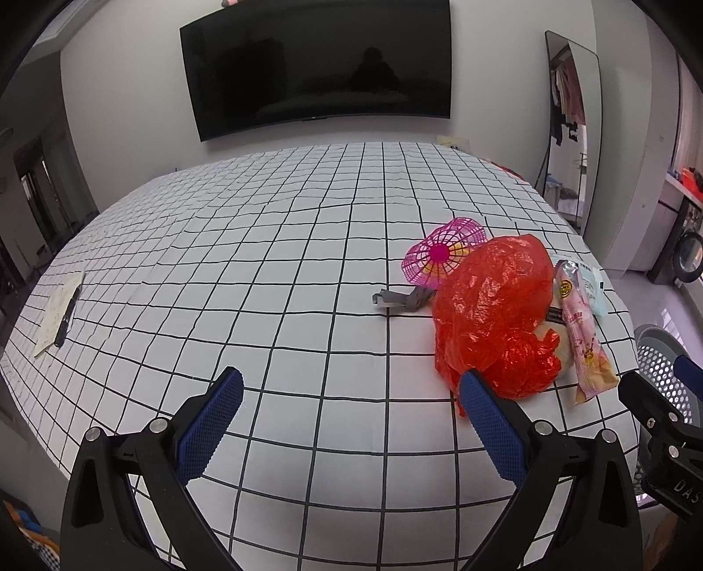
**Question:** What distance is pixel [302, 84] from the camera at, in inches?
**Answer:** 40.3 inches.

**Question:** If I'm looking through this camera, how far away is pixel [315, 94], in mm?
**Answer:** 1066 millimeters.

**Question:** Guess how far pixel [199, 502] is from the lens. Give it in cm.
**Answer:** 11.9 centimeters.

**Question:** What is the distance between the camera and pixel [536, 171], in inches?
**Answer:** 48.7 inches.

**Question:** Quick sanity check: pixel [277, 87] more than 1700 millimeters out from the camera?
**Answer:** No.

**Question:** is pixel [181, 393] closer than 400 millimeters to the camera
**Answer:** Yes.

